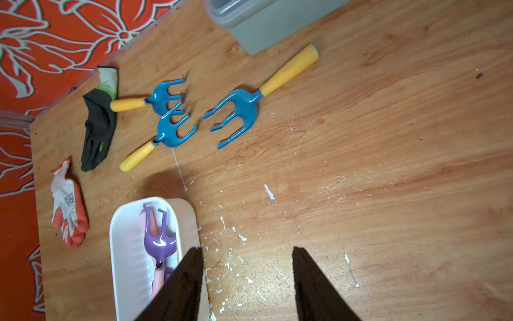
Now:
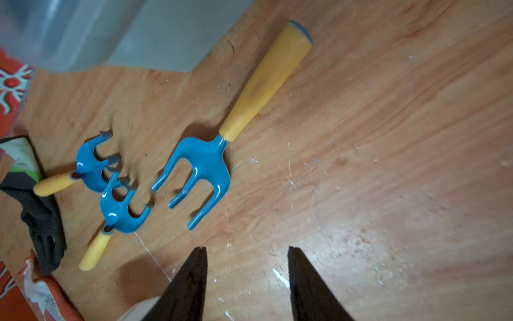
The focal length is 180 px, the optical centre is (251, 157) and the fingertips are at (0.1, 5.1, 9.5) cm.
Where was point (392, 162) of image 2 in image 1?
[346, 125]
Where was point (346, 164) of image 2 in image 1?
[323, 123]
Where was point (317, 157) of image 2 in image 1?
[309, 116]
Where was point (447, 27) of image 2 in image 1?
[380, 65]
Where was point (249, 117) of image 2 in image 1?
[280, 83]
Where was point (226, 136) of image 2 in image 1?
[263, 91]
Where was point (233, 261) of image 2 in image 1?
[239, 177]
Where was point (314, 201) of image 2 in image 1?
[301, 141]
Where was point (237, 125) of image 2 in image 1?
[271, 86]
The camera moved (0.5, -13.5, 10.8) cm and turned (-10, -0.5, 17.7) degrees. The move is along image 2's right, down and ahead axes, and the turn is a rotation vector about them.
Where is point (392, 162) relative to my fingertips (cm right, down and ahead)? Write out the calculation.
Match in image 1: (346, 125)
Lens distortion: small
With the camera's turn undone = (346, 125) rotated by (10, 0.5, -17.7) degrees = (334, 61)
Disparity in y = 61 - 162 = -101 px
Pixels from centre = 61 - 157 = -96 px
Depth = (focal length * move down - pixels from centre * move ahead) / disparity = (180 * (-13.5) - (-96) * 10.8) / (-101) = (-2430 - (-1036.8)) / (-101) = -1393.2 / (-101) = 13.8 cm
Right of the camera = (x - centre x) * depth / focal length = (392 - 251) * 13.8 / 180 = 10.8 cm
Down from the camera = (y - centre y) * depth / focal length = (162 - 157) * 13.8 / 180 = 0.4 cm
From the fingertips = (right, down, depth) - fingertips = (10.8, 0.4, 13.8) - (0.1, 5.1, 9.5) = (10.7, -4.7, 4.3) cm
Between the fingers? no
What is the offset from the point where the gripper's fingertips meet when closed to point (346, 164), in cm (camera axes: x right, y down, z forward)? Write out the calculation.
Match in image 1: (323, 123)
Lens distortion: small
With the camera's turn undone = (323, 123) rotated by (10, 0.5, -17.7) degrees = (310, 67)
Disparity in y = 67 - 164 = -97 px
Pixels from centre = 67 - 157 = -90 px
Depth = (focal length * move down - pixels from centre * move ahead) / disparity = (180 * (-13.5) - (-90) * 10.8) / (-97) = (-2430 - (-972)) / (-97) = -1458 / (-97) = 15.0 cm
Right of the camera = (x - centre x) * depth / focal length = (346 - 251) * 15.0 / 180 = 7.9 cm
Down from the camera = (y - centre y) * depth / focal length = (164 - 157) * 15.0 / 180 = 0.6 cm
From the fingertips = (right, down, depth) - fingertips = (7.9, 0.6, 15.0) - (0.1, 5.1, 9.5) = (7.8, -4.5, 5.5) cm
Between the fingers? no
